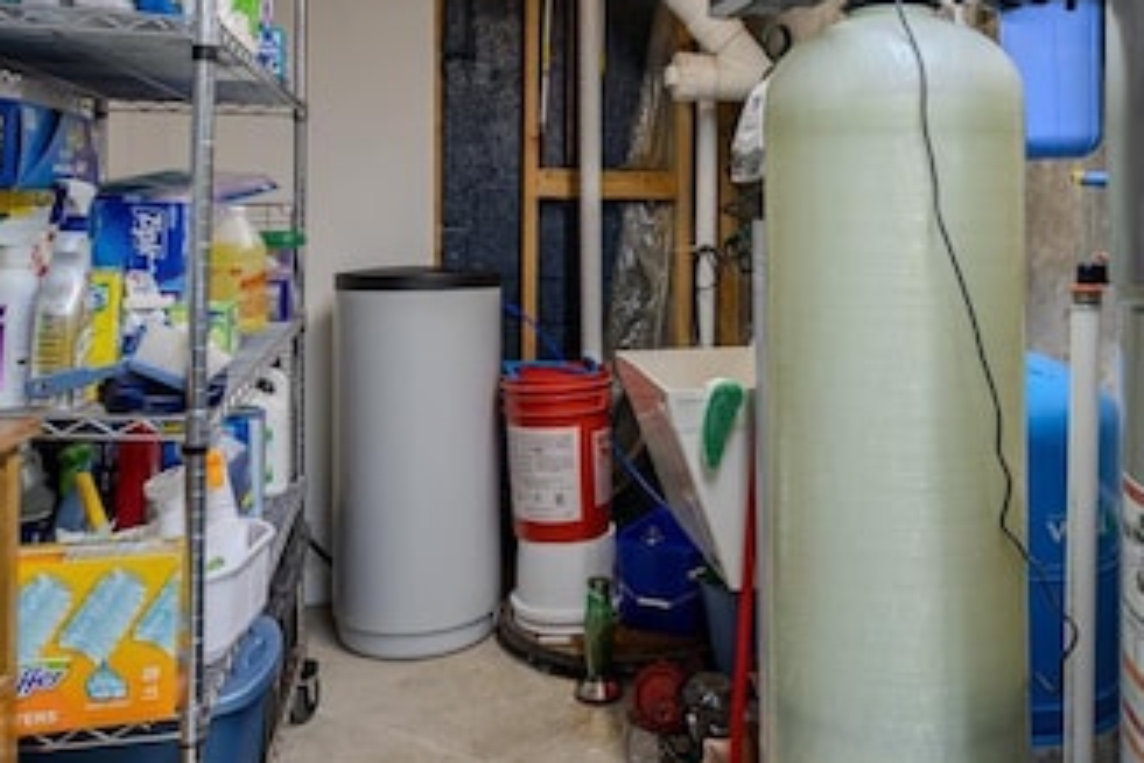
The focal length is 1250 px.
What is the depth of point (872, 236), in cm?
123.9
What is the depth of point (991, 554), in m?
1.264
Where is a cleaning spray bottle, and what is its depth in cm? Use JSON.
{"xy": [64, 299], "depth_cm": 151.6}
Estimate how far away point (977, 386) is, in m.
1.255
